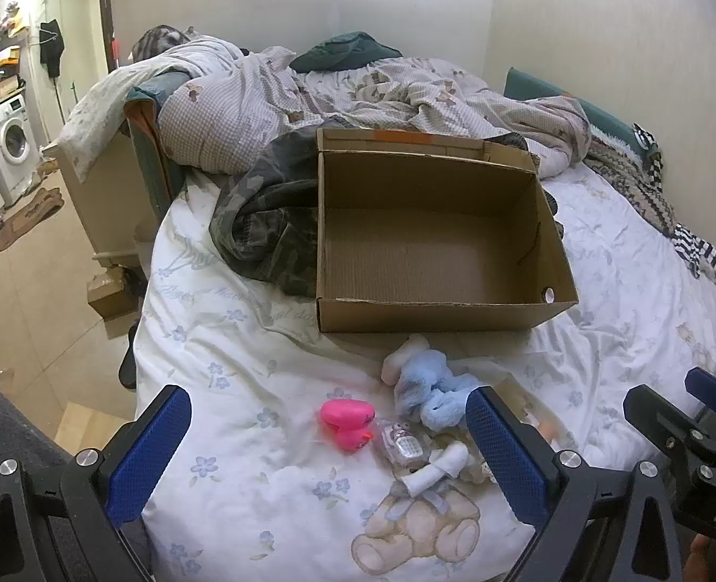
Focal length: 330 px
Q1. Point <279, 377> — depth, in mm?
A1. 312 mm.

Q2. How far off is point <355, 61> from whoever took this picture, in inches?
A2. 51.2 in.

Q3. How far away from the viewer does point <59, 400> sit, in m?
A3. 0.681 m.

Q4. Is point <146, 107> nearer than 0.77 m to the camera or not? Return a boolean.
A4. True

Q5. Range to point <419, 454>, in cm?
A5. 25.8 cm.

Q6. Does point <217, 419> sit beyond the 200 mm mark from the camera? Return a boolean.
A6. True

